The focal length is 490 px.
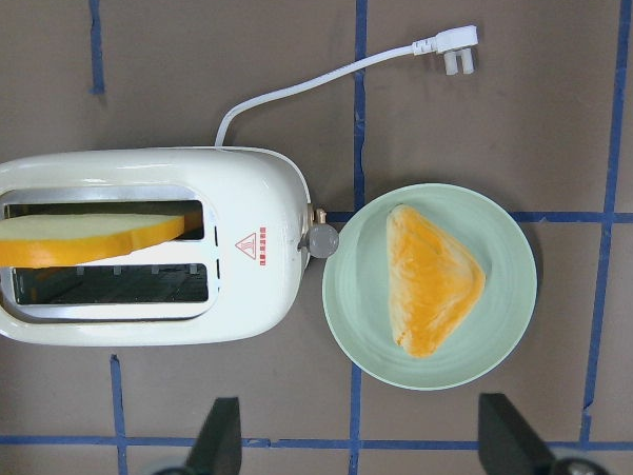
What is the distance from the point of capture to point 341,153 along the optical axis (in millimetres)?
455

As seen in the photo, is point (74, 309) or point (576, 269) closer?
point (74, 309)

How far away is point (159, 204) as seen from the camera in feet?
1.092

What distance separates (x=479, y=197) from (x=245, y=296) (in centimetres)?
23.5

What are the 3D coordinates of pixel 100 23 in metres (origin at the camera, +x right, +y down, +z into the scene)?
(-0.196, -0.194, 0.444)

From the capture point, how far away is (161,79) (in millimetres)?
451

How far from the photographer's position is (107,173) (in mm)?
307

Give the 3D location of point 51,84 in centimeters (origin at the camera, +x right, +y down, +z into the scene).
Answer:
(-24.6, -14.2, 45.5)

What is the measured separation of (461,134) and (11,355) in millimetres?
499

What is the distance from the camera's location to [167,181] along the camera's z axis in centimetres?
30.6

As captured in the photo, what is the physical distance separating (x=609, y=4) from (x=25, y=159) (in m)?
0.483

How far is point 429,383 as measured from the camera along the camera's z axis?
1.533ft

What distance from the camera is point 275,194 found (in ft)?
1.017

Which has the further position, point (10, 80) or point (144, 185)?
point (10, 80)

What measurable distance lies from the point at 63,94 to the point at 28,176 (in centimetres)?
18.6

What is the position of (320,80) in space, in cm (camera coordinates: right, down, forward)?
(0.4, -14.2, 44.2)

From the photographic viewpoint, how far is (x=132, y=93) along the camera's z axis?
454 millimetres

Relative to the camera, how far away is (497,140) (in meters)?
0.449

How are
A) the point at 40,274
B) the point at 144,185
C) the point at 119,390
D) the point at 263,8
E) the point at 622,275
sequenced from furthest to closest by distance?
the point at 119,390, the point at 622,275, the point at 263,8, the point at 40,274, the point at 144,185

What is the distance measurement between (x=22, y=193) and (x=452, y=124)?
34.8 centimetres

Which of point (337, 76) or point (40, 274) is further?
point (337, 76)

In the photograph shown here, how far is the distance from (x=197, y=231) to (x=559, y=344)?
368 mm

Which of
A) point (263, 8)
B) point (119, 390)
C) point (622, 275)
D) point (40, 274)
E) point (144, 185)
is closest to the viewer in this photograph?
point (144, 185)
